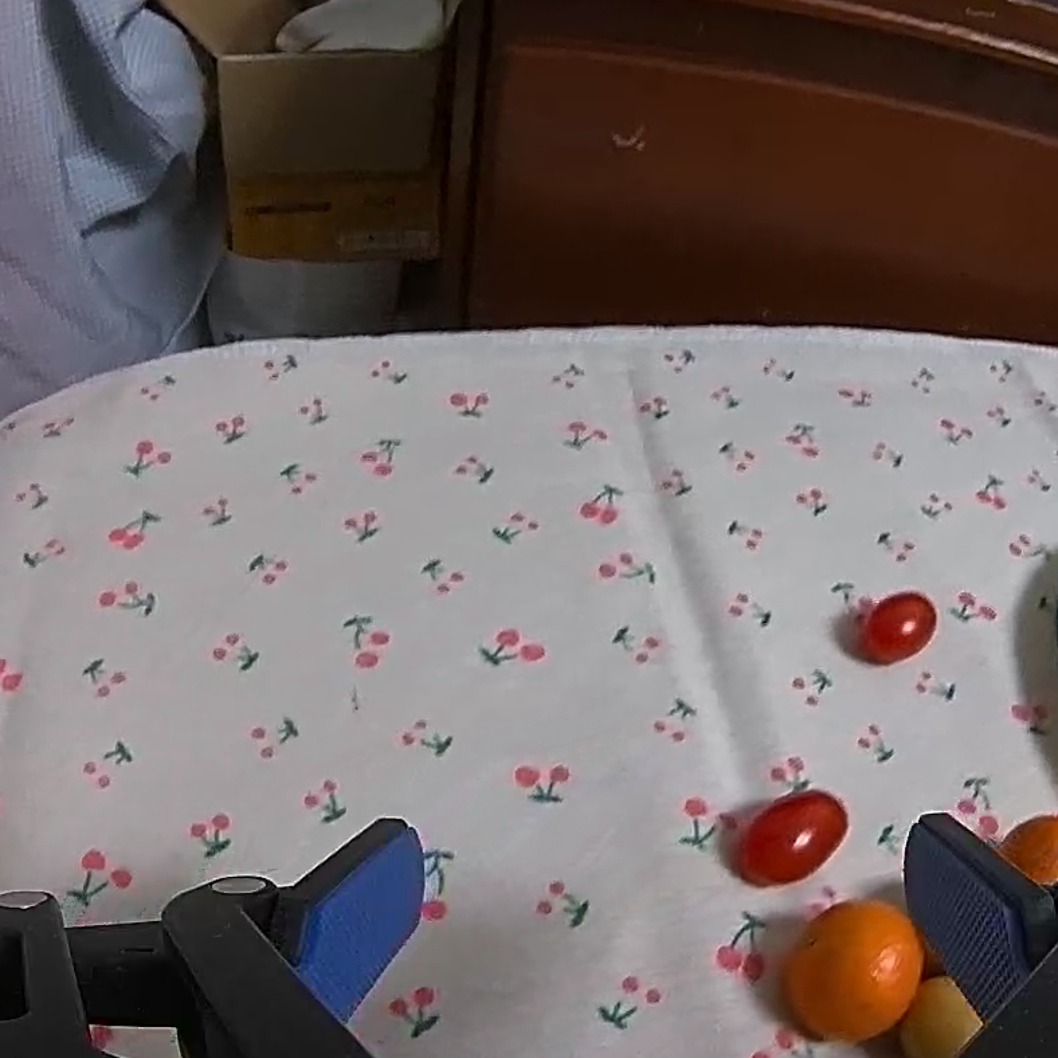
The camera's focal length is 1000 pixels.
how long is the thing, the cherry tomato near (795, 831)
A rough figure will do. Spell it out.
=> Three centimetres
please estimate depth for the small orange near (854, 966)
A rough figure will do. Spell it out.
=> Twenty-one centimetres
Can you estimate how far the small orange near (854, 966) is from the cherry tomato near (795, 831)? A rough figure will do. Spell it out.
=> Four centimetres
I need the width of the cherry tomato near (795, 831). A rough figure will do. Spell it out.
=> Two centimetres
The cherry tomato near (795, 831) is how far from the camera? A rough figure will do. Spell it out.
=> Twenty-four centimetres
